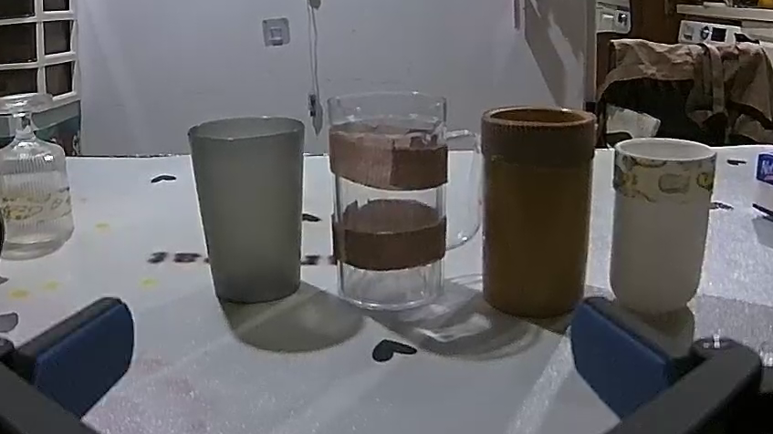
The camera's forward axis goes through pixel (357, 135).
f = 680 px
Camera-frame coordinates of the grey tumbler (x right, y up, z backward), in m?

[-0.068, -0.016, -0.405]

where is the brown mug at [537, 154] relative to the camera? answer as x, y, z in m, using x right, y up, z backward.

[0.102, -0.011, -0.378]

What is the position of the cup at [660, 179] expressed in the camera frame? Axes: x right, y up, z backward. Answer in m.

[0.169, -0.024, -0.353]

